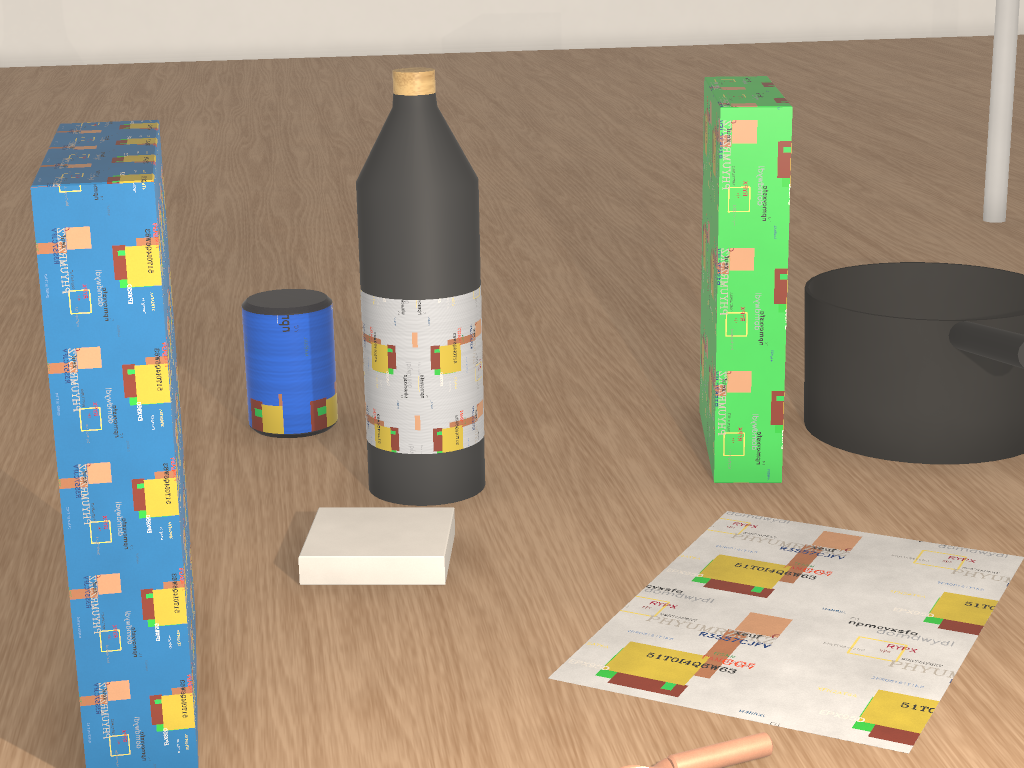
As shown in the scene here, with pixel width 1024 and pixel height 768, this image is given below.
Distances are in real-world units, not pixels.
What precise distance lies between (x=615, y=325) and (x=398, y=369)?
54.7cm

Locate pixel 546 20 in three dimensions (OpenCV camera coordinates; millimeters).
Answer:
(84, -884, 4292)

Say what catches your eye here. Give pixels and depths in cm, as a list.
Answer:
- can (290, 362): 142.5 cm
- bottle (421, 305): 124.8 cm

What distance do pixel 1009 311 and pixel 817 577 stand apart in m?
0.43

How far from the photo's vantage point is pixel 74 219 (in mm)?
827

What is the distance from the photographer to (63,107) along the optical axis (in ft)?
11.29

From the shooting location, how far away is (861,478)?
133.2cm

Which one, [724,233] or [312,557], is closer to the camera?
[312,557]

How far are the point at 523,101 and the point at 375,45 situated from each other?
3.107ft

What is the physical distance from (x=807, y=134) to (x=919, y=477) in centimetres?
170.5

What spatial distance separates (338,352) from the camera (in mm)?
1697

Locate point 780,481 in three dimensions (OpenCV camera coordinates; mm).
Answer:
(201, 73, 1324)

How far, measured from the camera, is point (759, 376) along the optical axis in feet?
4.27

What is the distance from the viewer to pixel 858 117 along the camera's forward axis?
10.281ft

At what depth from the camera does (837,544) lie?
1.21 metres

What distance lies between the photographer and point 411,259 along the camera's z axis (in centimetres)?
123.9

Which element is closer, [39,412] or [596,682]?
[596,682]

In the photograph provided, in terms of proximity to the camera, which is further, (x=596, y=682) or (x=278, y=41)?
(x=278, y=41)
